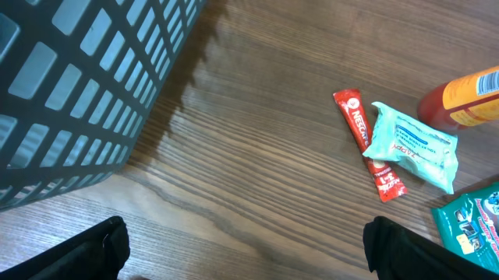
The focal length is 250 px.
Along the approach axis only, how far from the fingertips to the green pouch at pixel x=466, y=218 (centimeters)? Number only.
16.8
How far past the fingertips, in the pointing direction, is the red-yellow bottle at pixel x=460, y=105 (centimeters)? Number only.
20.2
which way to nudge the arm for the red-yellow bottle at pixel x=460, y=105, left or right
right
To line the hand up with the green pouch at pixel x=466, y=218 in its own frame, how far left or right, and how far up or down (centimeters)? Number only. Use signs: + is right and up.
+27.0, -15.4
